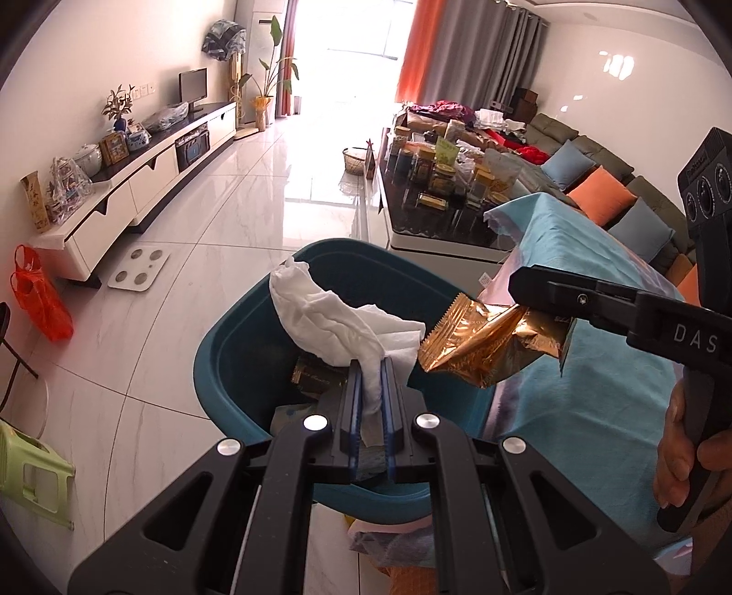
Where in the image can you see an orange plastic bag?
(39, 297)

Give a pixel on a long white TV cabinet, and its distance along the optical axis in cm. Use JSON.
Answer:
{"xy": [151, 178], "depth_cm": 114.5}

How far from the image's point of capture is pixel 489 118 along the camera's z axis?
2.292 meters

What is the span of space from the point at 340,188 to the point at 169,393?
154.7 cm

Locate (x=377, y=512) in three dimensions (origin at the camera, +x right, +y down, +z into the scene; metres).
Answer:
(0.004, 0.114, 0.115)

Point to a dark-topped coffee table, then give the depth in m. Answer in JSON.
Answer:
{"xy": [430, 219], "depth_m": 0.881}

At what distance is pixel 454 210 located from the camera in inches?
37.61

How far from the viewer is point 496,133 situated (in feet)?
7.270

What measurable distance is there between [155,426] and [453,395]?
2.947 feet

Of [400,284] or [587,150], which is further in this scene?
[587,150]

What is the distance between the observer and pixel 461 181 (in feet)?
3.177

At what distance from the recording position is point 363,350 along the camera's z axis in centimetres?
12.1

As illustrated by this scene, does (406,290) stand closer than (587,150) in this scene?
Yes

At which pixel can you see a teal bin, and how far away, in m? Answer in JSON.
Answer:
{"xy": [228, 366], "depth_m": 0.184}

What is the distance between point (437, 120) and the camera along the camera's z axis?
2.159m

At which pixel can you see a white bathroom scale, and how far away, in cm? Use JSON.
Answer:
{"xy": [139, 267], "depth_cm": 101.0}

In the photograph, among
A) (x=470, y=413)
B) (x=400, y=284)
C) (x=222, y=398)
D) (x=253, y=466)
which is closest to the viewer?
(x=253, y=466)

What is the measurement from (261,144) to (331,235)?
5.108ft

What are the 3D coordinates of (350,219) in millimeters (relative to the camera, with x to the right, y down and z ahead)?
(-104, -420, 1540)

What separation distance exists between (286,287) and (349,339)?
3.6cm

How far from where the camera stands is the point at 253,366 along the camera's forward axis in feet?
0.735

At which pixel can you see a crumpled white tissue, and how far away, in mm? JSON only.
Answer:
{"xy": [329, 320], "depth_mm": 121}

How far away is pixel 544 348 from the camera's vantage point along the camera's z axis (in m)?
0.101
